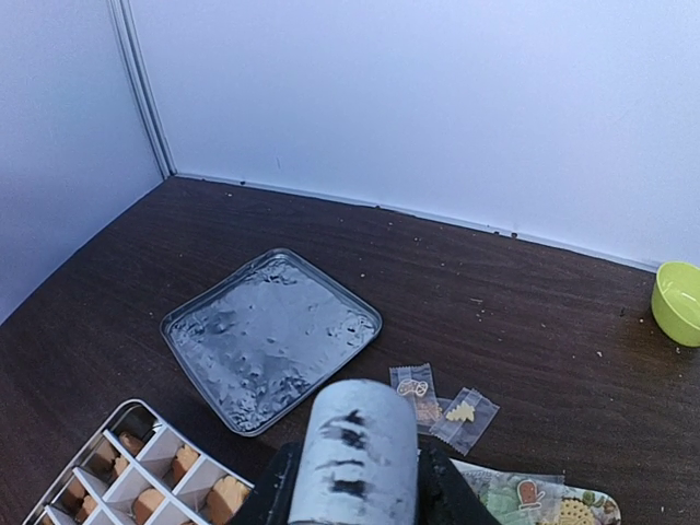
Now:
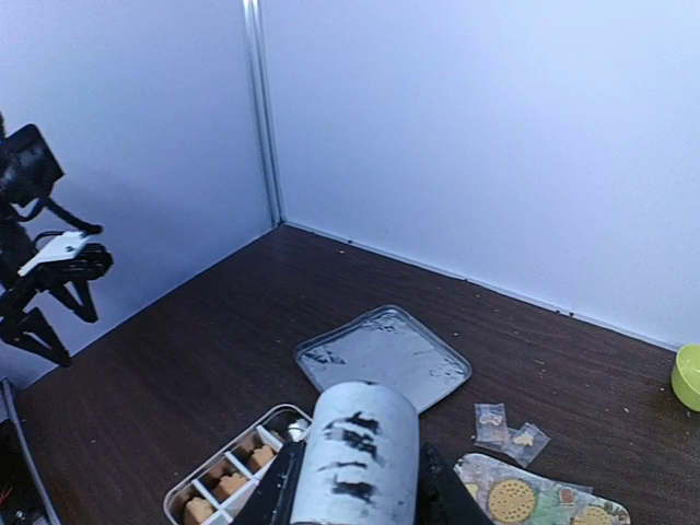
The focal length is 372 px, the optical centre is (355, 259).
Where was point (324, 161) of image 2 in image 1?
[200, 95]
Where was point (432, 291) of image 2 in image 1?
[333, 225]
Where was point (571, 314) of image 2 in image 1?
[514, 235]
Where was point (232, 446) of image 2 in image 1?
[82, 458]
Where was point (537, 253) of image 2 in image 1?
[460, 162]
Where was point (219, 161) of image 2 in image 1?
[87, 118]
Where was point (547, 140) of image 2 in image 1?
[453, 17]
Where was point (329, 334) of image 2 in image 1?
[204, 295]
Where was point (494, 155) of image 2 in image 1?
[388, 47]
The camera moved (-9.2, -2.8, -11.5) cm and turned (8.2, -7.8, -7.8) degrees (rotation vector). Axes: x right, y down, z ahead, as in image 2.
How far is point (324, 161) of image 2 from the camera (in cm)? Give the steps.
Match in image 1: (200, 95)
Lens distortion: too large to triangulate
Estimated depth ≈ 75.8 cm
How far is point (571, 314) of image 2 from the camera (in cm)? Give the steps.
Match in image 1: (514, 235)
Lens distortion: too large to triangulate
Estimated depth ≈ 57.1 cm
